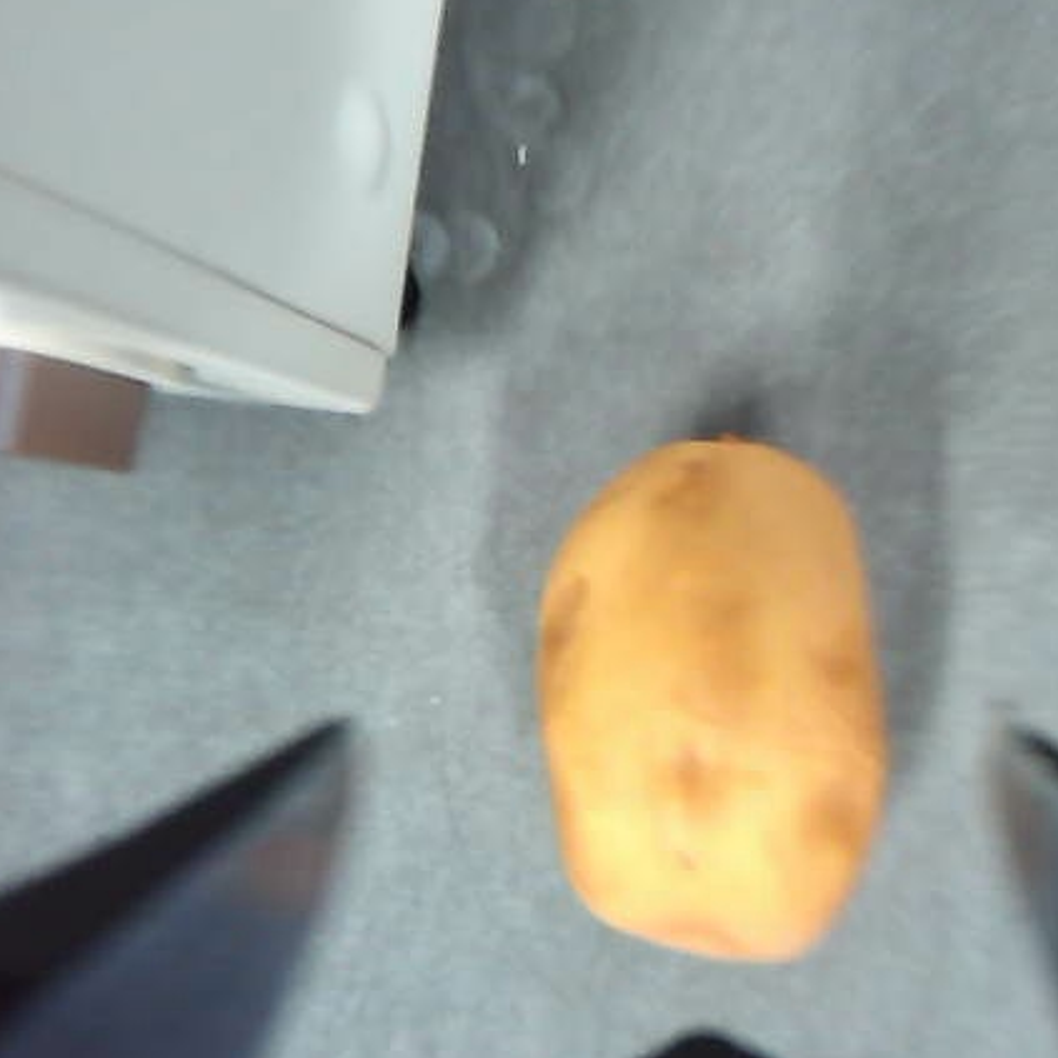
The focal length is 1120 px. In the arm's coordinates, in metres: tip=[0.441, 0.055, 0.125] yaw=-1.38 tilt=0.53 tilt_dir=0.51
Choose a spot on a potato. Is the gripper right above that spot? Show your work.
Potato: pixel (706, 654)
Spot straight below the gripper: (745, 725)
Error right in the image ≈ -0.007 m
Error up in the image ≈ 0.012 m
Image right, in the arm's axes = (cos(yaw), sin(yaw)) = (cos(-1.38), sin(-1.38)) = (0.190, -0.982)
Image up, in the arm's axes = (-sin(yaw), cos(yaw)) = (0.982, 0.190)
Move = error right × image right + error up × image up = -0.007 × (0.190, -0.982) + 0.012 × (0.982, 0.190) = (0.010, 0.009) m
New position = tip + move = (0.441, 0.055) + (0.010, 0.009) = (0.451, 0.064) m
Length of the move = √(0.010² + 0.009²) = 0.013 m
Lined up (within 0.02 m)? 0.013 < 0.02, so yes
